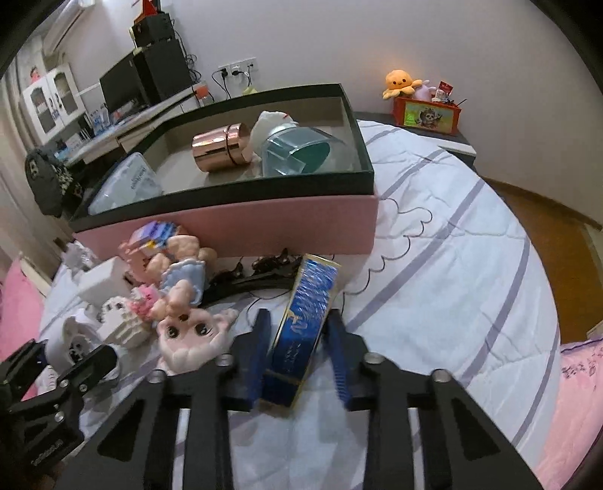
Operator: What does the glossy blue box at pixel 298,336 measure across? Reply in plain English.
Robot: The width of the glossy blue box at pixel 298,336 is 0.019 meters.
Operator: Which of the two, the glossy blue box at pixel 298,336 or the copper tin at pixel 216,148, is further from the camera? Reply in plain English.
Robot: Of the glossy blue box at pixel 298,336 and the copper tin at pixel 216,148, the one with the larger depth is the copper tin.
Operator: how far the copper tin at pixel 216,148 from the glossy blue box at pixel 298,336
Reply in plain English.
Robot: The straight-line distance between the copper tin at pixel 216,148 and the glossy blue box at pixel 298,336 is 0.190 meters.
